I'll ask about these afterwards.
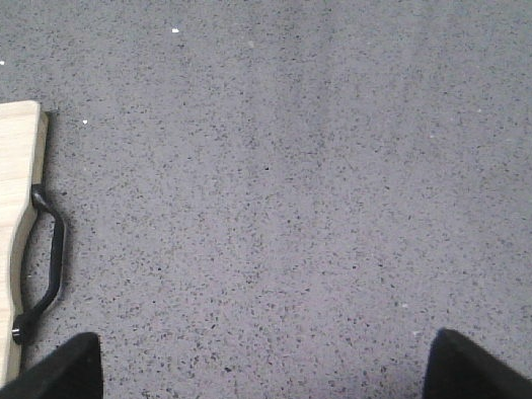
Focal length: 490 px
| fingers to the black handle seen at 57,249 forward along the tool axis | 204 mm |
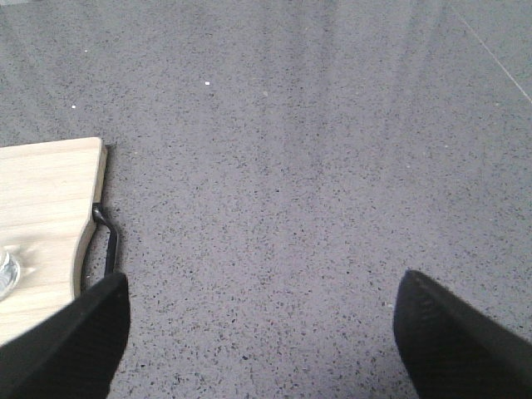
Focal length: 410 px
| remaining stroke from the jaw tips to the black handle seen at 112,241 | 210 mm |
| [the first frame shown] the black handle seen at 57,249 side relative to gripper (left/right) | left |
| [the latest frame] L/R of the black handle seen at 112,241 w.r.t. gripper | left |
